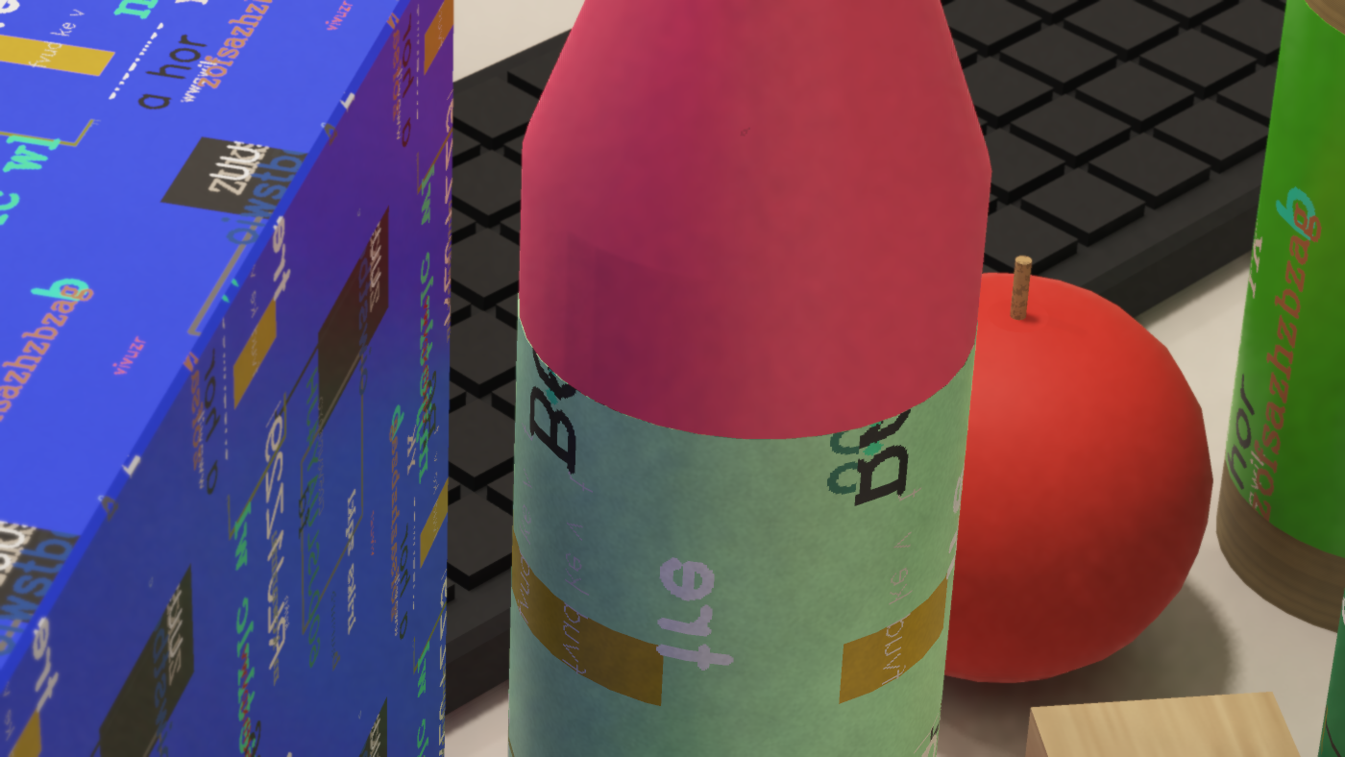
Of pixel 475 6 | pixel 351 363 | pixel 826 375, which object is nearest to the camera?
pixel 351 363

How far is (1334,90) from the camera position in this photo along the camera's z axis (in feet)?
2.115

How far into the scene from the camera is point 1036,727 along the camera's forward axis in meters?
0.611

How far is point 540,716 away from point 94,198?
15.9 centimetres

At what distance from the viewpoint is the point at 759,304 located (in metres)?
0.518

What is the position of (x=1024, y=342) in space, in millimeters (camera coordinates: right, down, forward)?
(54, -6, 649)

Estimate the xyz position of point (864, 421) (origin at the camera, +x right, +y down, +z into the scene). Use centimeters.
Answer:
(2.4, 0.5, 53.2)

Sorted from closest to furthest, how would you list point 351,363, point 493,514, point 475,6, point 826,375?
point 351,363 → point 826,375 → point 493,514 → point 475,6

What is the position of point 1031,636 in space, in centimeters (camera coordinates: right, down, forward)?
(5.5, 3.9, 64.9)

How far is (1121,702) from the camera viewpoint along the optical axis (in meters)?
0.615

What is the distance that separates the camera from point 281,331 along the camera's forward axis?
1.441 ft

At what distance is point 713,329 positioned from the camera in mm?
520

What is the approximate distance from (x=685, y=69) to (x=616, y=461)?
5.5 cm

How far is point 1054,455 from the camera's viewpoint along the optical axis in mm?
639

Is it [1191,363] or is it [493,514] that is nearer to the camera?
[493,514]

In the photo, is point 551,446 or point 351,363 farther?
point 551,446

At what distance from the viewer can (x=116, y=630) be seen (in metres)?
0.397

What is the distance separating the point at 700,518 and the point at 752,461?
0.44 inches

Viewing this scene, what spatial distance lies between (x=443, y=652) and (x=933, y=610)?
6.7 centimetres

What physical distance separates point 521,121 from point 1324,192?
0.601 feet

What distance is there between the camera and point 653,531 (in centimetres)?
54.0

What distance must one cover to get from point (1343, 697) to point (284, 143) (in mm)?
215
